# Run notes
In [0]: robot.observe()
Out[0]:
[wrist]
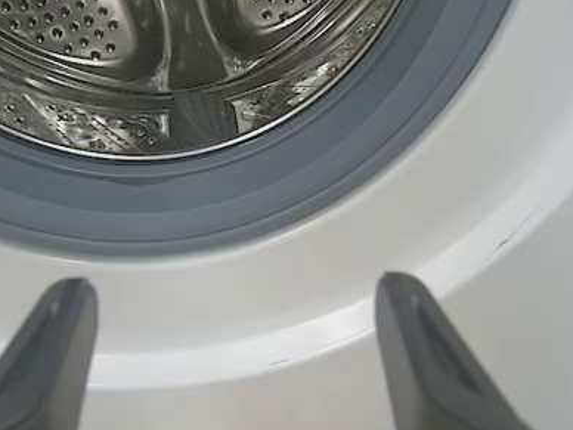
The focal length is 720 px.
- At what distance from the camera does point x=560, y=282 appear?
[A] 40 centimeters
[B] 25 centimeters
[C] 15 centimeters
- [A] 40 centimeters
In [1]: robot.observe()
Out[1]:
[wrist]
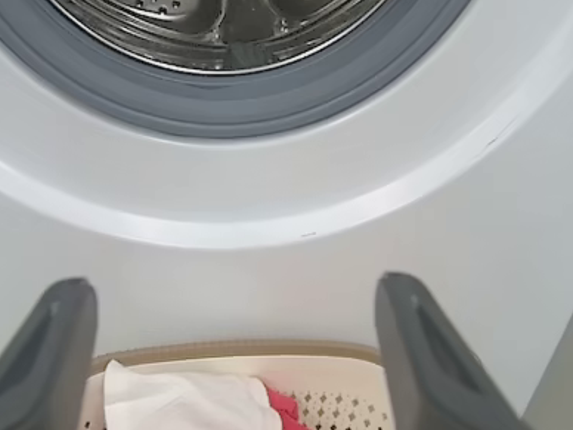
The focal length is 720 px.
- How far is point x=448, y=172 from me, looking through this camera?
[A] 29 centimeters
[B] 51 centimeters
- [B] 51 centimeters
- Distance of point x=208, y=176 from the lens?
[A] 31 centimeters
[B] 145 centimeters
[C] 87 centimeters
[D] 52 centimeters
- [D] 52 centimeters
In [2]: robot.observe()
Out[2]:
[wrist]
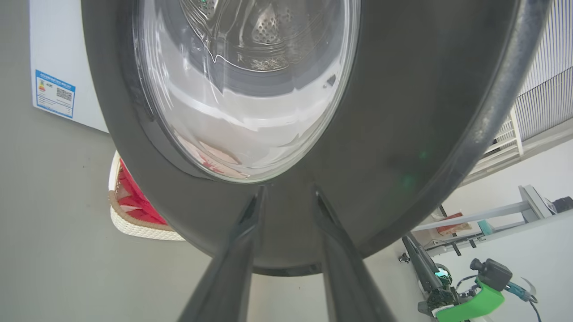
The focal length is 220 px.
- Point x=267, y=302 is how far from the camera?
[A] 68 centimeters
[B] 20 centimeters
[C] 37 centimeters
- [A] 68 centimeters
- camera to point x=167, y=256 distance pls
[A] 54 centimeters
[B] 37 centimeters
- [A] 54 centimeters
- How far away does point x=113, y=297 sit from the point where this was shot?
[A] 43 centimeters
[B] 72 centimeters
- [A] 43 centimeters
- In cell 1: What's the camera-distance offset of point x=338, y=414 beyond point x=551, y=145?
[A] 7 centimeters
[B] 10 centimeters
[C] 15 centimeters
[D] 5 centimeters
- [B] 10 centimeters
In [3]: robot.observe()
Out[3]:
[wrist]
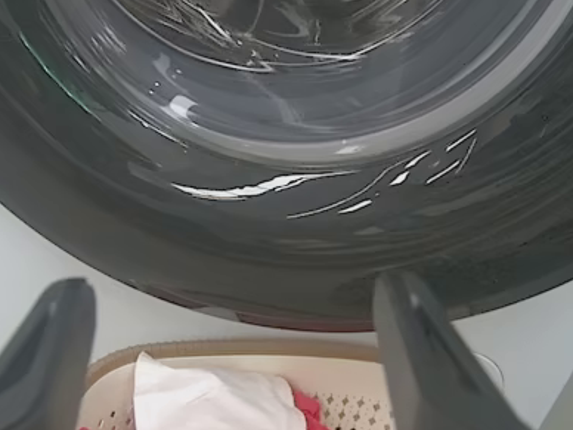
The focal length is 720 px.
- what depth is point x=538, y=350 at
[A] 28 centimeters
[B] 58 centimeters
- [B] 58 centimeters
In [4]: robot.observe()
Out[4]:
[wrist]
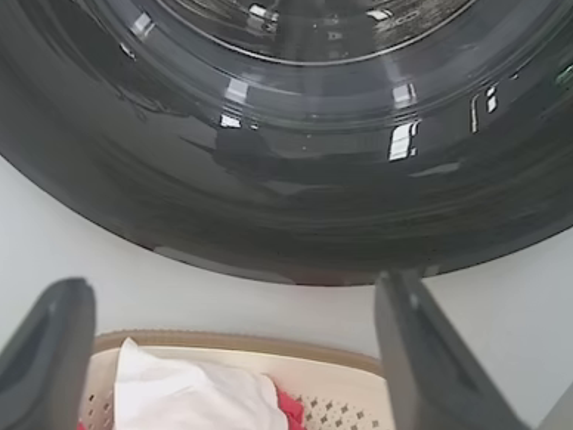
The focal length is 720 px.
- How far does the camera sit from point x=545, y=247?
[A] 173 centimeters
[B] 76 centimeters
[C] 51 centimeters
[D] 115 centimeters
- [C] 51 centimeters
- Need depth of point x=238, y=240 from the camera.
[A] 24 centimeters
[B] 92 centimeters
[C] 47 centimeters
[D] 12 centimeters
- [C] 47 centimeters
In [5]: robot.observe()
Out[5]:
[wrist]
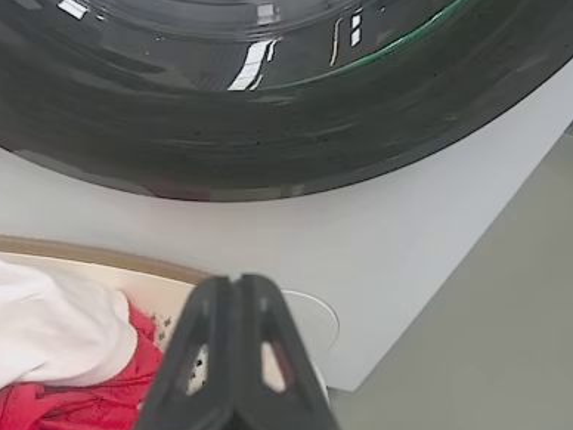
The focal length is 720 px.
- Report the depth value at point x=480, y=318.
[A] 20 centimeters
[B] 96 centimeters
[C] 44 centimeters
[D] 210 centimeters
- [B] 96 centimeters
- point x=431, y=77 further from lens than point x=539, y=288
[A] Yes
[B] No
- [B] No
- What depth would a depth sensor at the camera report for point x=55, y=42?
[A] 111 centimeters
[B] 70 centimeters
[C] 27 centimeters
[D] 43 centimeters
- [D] 43 centimeters
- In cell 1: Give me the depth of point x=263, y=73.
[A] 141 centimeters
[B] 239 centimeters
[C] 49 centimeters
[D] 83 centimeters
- [C] 49 centimeters
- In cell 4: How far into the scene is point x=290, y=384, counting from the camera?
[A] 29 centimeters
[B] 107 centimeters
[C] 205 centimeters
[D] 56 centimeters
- [D] 56 centimeters
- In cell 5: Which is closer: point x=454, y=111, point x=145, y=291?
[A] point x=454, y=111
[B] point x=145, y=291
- [A] point x=454, y=111
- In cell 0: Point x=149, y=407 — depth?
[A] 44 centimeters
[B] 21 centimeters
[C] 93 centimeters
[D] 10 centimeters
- [A] 44 centimeters
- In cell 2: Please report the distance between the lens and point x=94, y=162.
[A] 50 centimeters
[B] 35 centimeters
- [A] 50 centimeters
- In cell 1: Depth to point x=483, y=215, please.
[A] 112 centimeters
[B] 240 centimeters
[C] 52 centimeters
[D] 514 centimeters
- [C] 52 centimeters
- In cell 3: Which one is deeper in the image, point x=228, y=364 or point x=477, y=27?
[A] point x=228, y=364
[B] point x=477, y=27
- [A] point x=228, y=364
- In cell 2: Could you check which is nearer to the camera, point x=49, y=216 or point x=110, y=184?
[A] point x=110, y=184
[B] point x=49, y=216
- [B] point x=49, y=216
